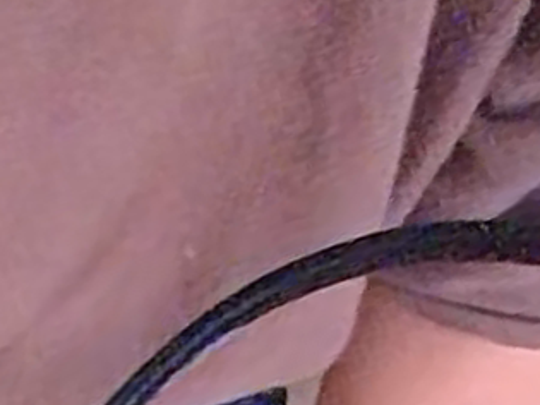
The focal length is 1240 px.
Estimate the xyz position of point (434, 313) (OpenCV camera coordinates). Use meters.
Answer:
(0.043, 0.029, 0.321)

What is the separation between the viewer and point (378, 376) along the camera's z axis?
33.2cm

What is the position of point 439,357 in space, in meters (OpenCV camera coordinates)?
(0.044, 0.041, 0.321)

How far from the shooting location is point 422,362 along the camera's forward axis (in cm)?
32.3

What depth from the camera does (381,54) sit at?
0.211m

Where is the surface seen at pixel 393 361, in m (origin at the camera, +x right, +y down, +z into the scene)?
(0.033, 0.042, 0.328)

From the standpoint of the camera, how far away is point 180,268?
25.0 cm

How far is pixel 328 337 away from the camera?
0.949ft

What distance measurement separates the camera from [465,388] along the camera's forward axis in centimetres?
31.9

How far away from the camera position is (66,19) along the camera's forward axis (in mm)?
190

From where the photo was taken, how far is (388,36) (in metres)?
0.208

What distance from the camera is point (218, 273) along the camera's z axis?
0.256m
